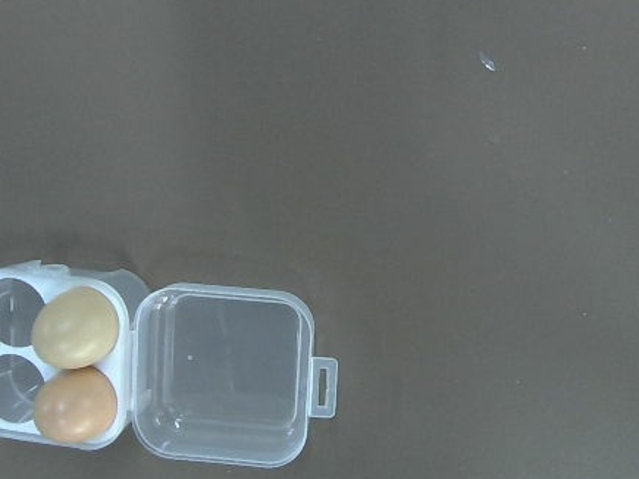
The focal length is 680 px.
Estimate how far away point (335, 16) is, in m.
0.38
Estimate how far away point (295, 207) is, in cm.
39.8
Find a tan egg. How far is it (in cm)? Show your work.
Location: (75, 329)
Endpoints: (54, 298), (96, 361)
Size in the image = √((96 − 54)² + (361 − 298)²) = 76 px
Real size ≈ 4.1 cm
Distance = focal length × real size / size in the image = 680 × 4.1 / 76 = 36.7 cm
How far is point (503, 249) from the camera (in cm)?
38.6
